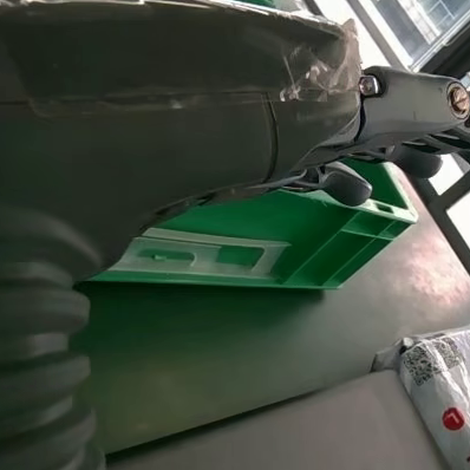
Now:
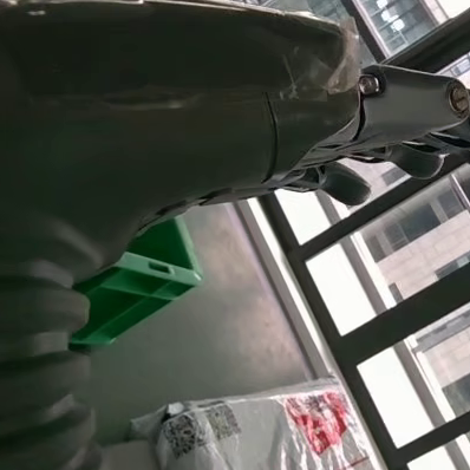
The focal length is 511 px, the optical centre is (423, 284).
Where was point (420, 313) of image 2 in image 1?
out of view
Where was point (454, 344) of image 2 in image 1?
out of view
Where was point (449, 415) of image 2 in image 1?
out of view
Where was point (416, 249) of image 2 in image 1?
out of view
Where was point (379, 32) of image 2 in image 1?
out of view
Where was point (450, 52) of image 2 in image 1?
out of view
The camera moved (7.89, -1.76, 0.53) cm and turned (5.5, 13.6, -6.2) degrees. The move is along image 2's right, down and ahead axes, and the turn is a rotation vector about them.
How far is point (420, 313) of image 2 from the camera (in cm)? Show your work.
In image 1: out of view, so can't triangulate
Depth by eye ~ 276.7 cm
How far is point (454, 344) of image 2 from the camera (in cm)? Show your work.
In image 1: out of view, so can't triangulate
Depth by eye ~ 279.0 cm
